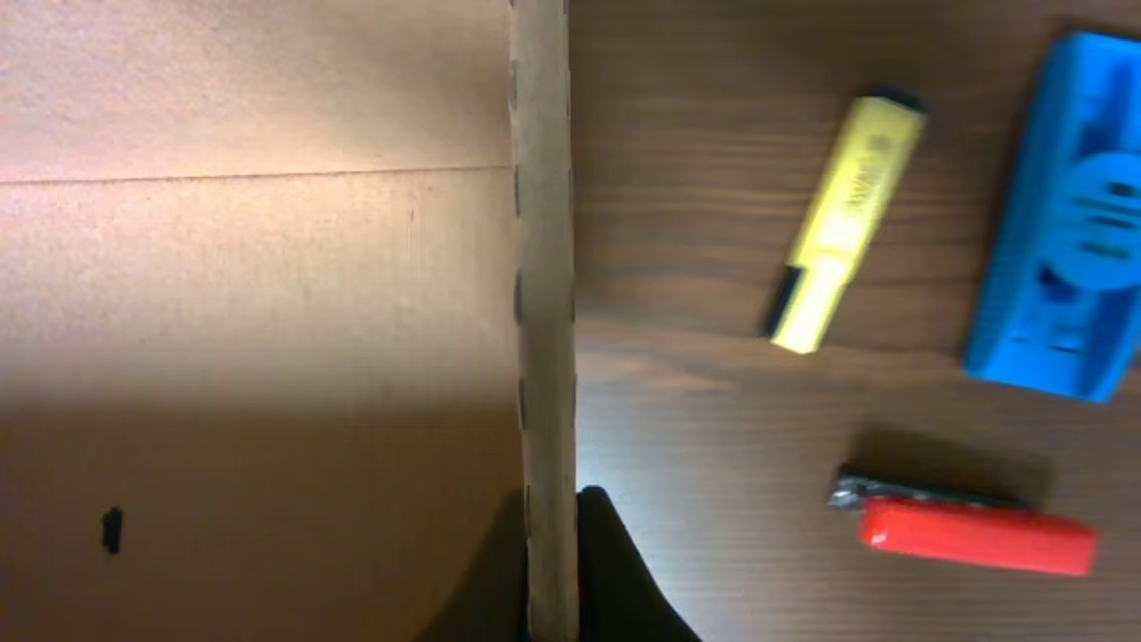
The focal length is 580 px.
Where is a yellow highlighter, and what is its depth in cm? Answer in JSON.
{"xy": [833, 220], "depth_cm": 23.9}
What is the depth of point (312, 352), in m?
0.173
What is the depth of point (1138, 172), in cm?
22.3
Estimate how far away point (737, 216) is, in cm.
25.4
